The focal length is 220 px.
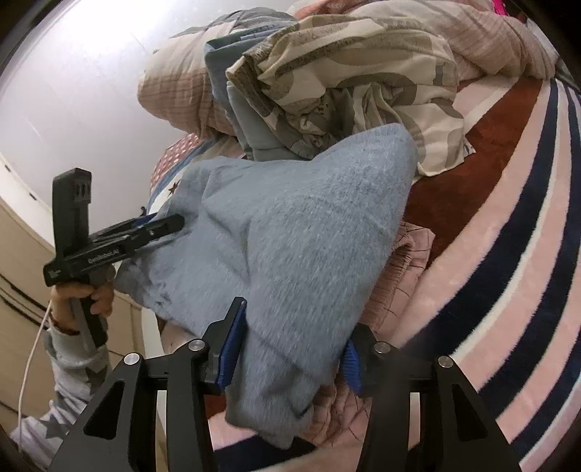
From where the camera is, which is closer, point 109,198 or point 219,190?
point 219,190

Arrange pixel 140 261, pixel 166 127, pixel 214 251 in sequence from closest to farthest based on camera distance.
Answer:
pixel 214 251 → pixel 140 261 → pixel 166 127

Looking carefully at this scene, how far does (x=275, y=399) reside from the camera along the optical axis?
3.03 inches

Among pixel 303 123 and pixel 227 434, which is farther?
pixel 303 123

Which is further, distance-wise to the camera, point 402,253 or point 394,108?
point 394,108

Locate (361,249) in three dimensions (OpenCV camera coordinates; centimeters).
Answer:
(3.2, 0.1, 9.0)

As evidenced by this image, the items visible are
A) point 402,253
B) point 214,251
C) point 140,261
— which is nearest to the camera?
point 402,253

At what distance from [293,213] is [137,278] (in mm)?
190

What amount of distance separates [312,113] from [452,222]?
182mm

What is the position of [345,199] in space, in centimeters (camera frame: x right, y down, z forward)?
(2.6, -2.1, 9.5)

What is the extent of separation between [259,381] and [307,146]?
0.246m

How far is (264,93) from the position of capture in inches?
7.05

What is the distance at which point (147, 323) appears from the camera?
1029 millimetres

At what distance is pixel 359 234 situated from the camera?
0.091 meters

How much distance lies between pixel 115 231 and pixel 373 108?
0.331 m

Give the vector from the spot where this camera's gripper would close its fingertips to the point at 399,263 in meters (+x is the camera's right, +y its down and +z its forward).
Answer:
(0.075, -0.026, 0.005)

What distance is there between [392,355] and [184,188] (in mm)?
253

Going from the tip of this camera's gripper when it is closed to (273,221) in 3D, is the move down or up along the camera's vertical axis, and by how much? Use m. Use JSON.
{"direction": "up", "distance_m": 0.048}

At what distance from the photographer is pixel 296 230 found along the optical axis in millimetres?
94

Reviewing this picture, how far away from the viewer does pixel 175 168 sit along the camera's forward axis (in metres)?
0.557

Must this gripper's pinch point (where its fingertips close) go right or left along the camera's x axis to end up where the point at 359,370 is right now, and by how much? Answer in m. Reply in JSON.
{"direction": "right", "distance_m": 0.025}

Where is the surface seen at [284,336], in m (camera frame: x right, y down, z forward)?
(0.000, 0.034, 0.081)

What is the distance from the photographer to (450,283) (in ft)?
0.457

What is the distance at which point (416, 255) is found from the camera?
13.9cm

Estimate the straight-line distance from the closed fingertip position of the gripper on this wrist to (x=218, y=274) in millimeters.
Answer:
64

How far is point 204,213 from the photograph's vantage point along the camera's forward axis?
0.703 ft

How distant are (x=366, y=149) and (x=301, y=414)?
142 mm
